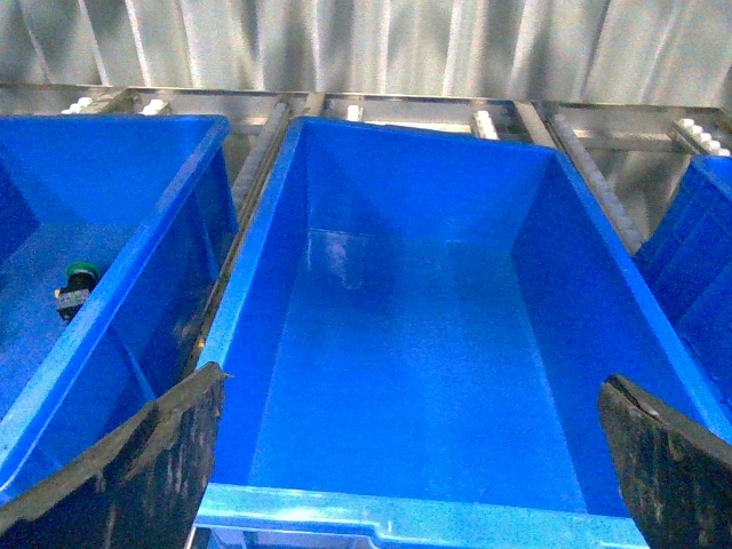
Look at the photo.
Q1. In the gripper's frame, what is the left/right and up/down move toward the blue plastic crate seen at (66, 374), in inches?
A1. Left 7.4 in; down 4.6 in

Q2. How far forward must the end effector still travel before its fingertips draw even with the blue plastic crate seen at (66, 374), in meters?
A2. 0.132 m

